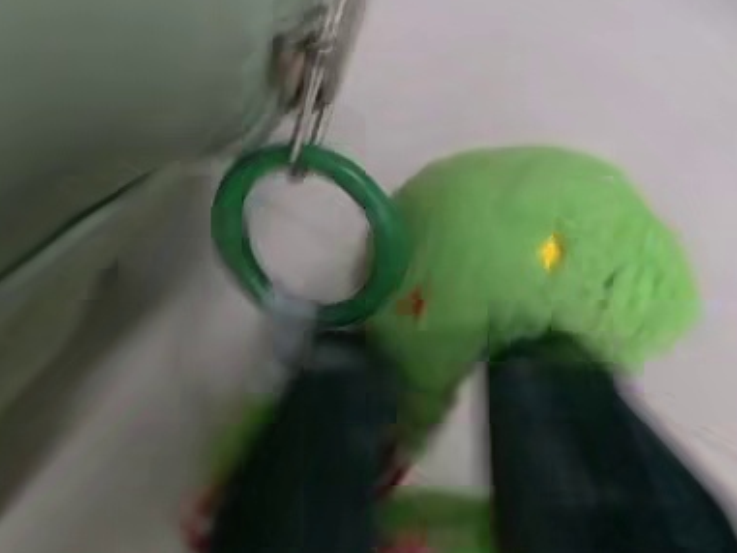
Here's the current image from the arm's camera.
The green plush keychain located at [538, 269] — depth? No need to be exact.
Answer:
Its depth is about 9 centimeters.
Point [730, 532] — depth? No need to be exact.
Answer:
Its depth is about 7 centimeters.
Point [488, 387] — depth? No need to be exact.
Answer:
Its depth is about 8 centimeters.
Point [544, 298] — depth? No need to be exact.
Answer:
Its depth is about 9 centimeters.
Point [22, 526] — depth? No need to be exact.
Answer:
Its depth is about 13 centimeters.
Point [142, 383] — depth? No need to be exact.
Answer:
Its depth is about 15 centimeters.
